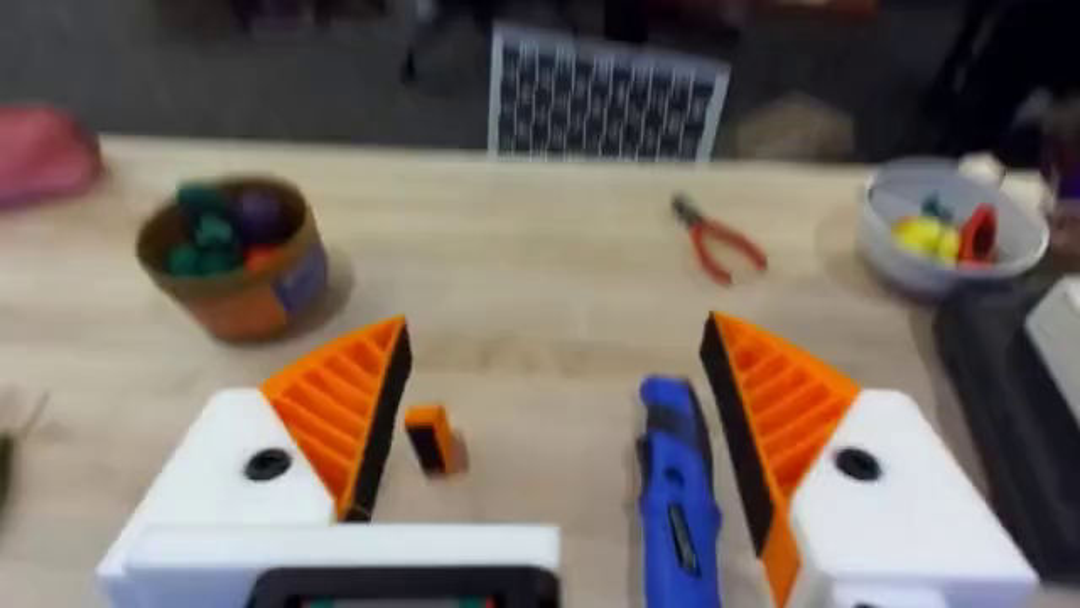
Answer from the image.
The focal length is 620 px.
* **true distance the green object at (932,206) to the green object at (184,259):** 68.5cm
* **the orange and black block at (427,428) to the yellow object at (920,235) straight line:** 45.8cm
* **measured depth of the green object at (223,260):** 52.6cm
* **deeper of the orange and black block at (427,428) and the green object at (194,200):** the green object
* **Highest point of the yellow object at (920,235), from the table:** 6.5cm
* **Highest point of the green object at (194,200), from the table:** 12.0cm
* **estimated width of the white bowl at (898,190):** 14.4cm
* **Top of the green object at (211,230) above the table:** 9.8cm
